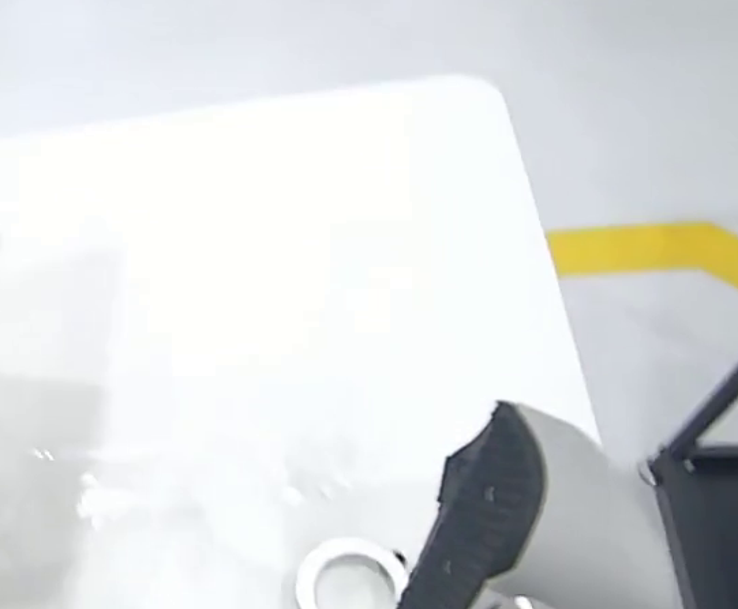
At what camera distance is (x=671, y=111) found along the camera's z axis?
145.3cm

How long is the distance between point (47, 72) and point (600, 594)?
1787mm

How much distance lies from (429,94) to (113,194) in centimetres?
22.0

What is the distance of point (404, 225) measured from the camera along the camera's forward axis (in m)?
0.422

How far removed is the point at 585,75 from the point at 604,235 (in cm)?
43.7

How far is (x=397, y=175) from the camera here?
445mm

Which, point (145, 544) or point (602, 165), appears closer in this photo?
point (145, 544)

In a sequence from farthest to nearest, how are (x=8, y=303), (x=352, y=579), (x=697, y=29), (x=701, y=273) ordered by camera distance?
(x=697, y=29) → (x=701, y=273) → (x=8, y=303) → (x=352, y=579)

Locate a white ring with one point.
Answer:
(351, 593)

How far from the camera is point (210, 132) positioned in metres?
0.468

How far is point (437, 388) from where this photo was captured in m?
0.360

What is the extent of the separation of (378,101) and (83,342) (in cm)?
25.6

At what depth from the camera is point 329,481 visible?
1.075 feet

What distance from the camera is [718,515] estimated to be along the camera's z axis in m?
0.920

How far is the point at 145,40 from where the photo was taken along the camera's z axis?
63.80 inches

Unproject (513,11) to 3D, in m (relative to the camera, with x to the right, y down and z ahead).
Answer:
(0.292, -0.625, 1.659)

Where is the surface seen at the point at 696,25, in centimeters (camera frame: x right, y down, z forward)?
(63.9, -55.4, 162.3)

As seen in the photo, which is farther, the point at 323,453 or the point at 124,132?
the point at 124,132
